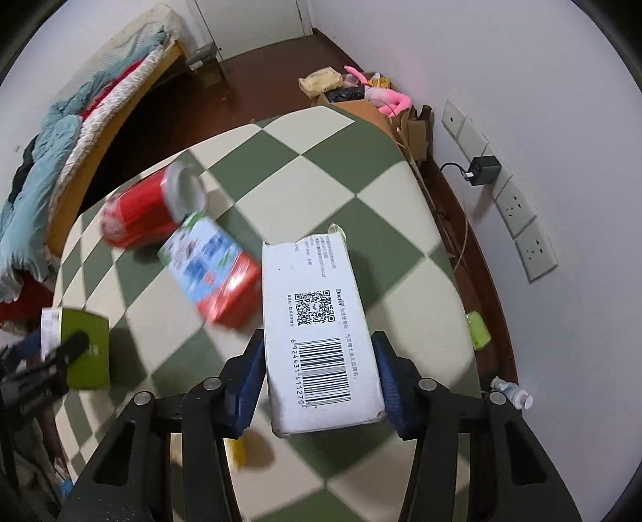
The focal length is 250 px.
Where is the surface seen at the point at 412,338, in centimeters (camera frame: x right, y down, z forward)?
(6.1, 4.2, 15.0)

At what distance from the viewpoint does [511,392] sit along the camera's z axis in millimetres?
355

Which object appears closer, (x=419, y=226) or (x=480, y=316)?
(x=419, y=226)

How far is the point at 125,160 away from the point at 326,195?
166.6 centimetres

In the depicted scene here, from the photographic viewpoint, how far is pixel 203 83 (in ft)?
4.300

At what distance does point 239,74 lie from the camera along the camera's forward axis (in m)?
1.233

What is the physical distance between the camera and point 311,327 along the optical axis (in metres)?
0.104

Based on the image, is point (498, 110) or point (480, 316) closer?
point (498, 110)

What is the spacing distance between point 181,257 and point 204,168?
136 millimetres

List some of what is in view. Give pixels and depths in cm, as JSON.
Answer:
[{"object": "long white toothpaste box", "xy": [321, 337], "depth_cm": 10.2}, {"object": "cardboard box", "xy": [361, 109], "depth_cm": 23.6}, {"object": "small bottle", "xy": [514, 392], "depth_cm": 34.8}]

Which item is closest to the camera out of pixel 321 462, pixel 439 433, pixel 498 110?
pixel 439 433

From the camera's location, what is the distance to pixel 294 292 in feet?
0.370

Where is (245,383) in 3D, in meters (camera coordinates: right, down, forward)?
(-0.026, 0.039, 0.079)

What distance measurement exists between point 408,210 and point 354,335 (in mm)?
123

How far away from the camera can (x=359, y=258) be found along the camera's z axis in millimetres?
174

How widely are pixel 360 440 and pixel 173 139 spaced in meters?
1.476

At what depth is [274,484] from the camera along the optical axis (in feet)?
0.412

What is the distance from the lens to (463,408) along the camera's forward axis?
0.211ft
